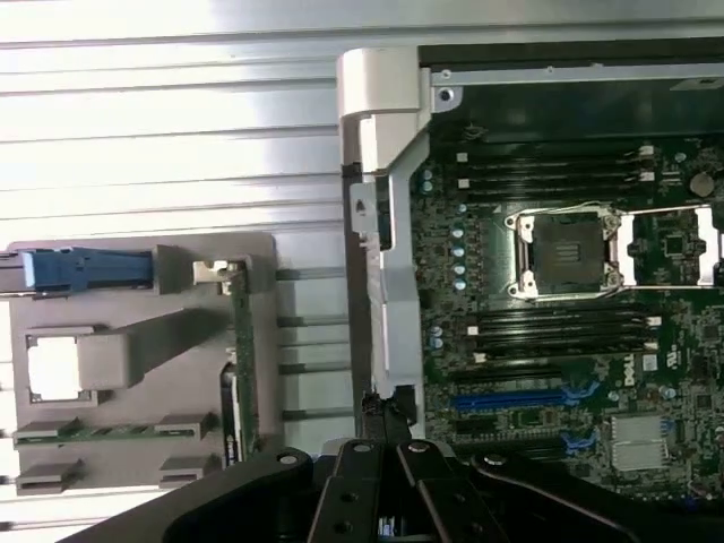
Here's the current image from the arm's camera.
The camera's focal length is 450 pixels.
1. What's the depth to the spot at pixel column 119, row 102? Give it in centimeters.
Close to 36.7 cm.
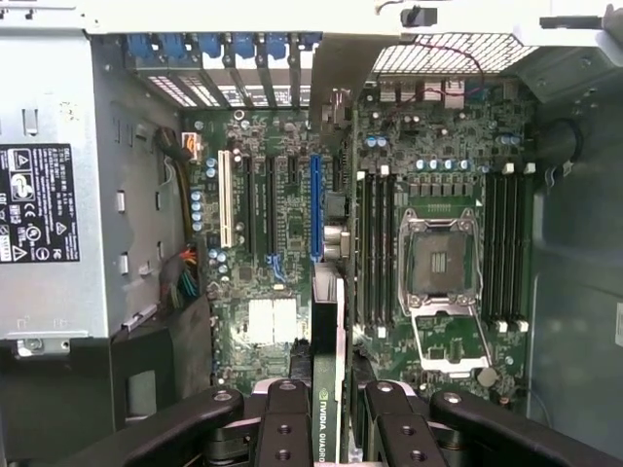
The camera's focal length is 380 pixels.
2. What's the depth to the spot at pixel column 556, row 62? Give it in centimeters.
Close to 25.8 cm.
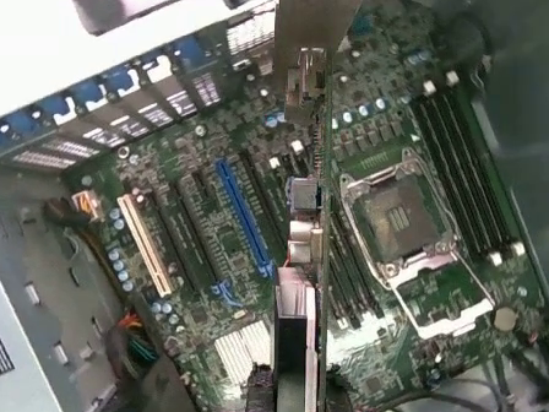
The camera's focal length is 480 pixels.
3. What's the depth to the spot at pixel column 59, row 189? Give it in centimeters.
Close to 37.5 cm.
